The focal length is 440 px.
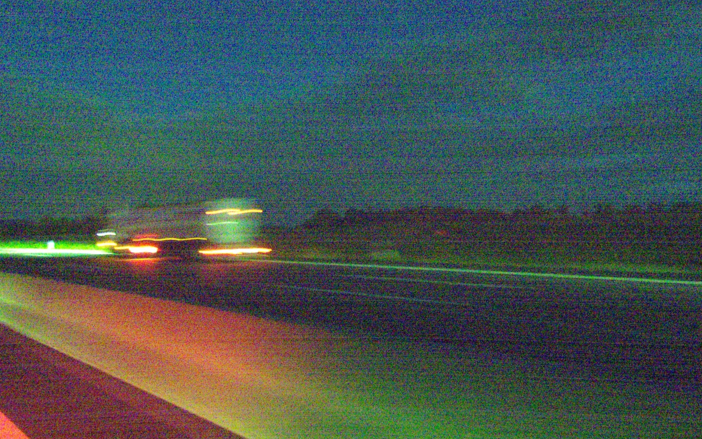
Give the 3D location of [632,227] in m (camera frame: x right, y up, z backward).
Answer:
(14.51, -0.44, -23.72)

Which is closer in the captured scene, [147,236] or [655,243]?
[655,243]

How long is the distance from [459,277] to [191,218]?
1570 cm

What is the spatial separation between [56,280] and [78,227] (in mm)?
76147

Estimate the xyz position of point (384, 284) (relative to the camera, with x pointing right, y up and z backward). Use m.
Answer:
(0.97, -1.89, -13.06)

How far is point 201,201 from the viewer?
941 inches

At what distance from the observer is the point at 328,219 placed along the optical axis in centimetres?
4018

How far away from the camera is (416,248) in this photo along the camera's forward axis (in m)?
28.0

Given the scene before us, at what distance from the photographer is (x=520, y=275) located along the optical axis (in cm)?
1538

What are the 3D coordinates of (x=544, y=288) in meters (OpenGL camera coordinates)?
(5.06, -1.78, -11.87)

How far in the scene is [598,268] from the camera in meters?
18.0

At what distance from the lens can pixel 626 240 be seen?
22.3m

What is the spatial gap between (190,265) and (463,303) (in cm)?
1570

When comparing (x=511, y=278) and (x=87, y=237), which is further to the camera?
(x=87, y=237)

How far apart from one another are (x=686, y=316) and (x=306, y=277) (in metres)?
10.5

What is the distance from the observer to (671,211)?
29.2 m

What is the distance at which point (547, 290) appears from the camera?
1156cm

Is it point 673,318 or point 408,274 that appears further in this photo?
point 408,274

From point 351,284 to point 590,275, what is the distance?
8173mm

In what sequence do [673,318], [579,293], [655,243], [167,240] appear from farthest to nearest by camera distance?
[167,240], [655,243], [579,293], [673,318]

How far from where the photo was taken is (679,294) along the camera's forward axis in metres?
10.8

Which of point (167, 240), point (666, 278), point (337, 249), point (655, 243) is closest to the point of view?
point (666, 278)

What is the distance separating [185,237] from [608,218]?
86.3 feet
